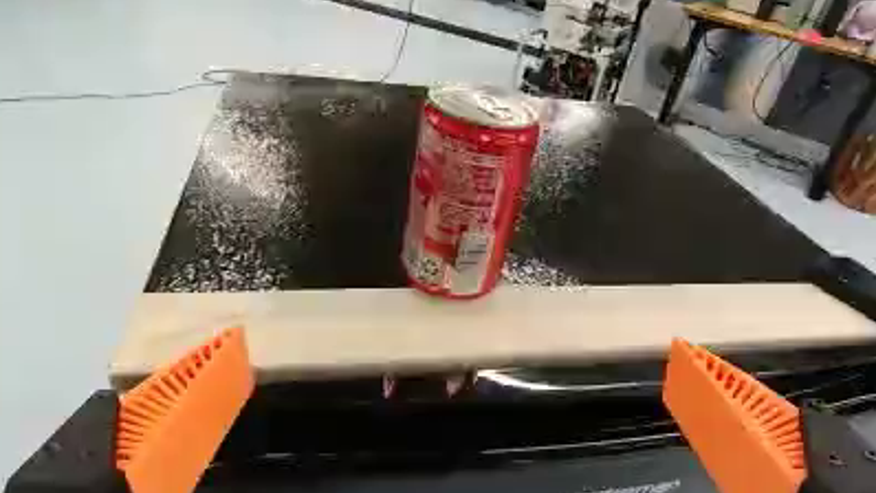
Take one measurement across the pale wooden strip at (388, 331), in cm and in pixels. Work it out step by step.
Real size ≈ 42.7 cm
Edges: (121, 340), (866, 317)
Size in pixels = √((866 - 121)² + (340 - 317)²) = 745 px
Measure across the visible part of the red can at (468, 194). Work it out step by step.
Real size ≈ 5.6 cm
Edges: (409, 179), (520, 207)
Size in pixels = √((520 - 409)² + (207 - 179)²) = 114 px
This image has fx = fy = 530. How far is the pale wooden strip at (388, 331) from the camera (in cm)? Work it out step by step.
Depth = focal length · real size / size in pixels = 530 · 42.7 / 745 = 30.4 cm
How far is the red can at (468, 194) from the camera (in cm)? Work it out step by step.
Depth = focal length · real size / size in pixels = 530 · 5.6 / 114 = 26.0 cm
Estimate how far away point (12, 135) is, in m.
1.78
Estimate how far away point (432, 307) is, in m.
0.28
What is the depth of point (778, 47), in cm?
313.9
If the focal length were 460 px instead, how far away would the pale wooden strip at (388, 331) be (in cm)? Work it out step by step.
Depth = focal length · real size / size in pixels = 460 · 42.7 / 745 = 26.4 cm
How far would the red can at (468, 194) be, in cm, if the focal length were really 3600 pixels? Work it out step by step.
Depth = focal length · real size / size in pixels = 3600 · 5.6 / 114 = 176.8 cm
